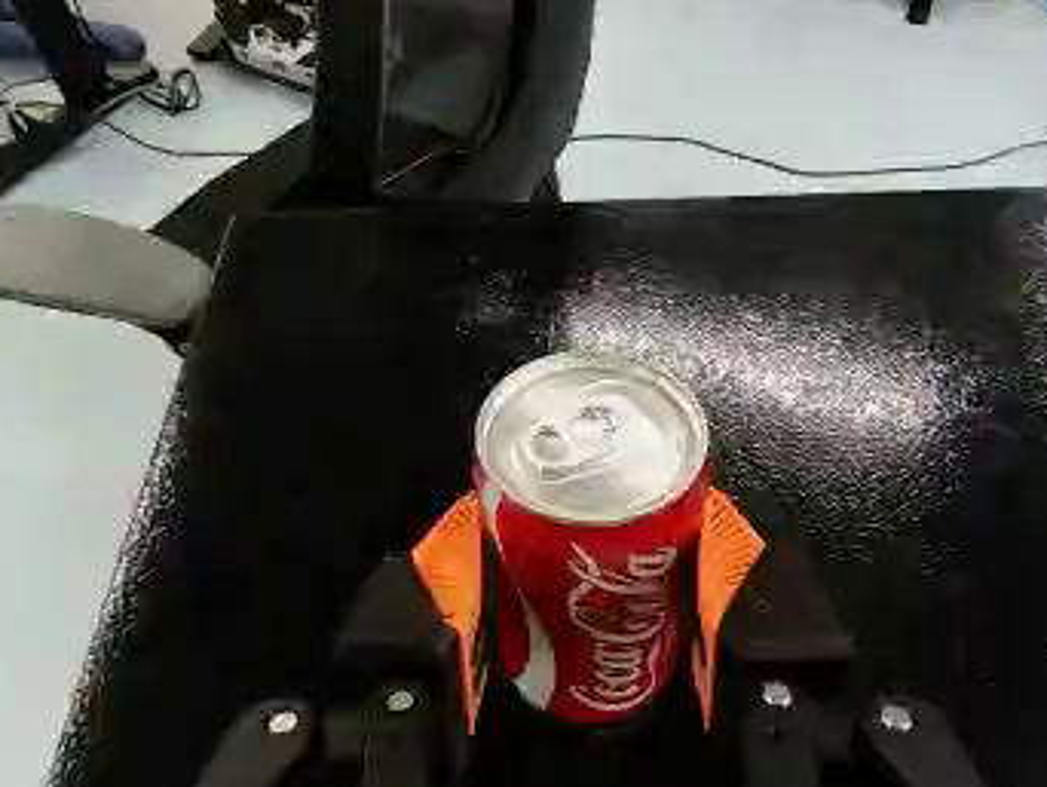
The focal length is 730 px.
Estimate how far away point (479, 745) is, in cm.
23.6
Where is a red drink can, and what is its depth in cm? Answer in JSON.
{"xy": [592, 445], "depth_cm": 17.6}
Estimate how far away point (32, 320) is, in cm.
139.7
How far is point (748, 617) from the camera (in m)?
0.15
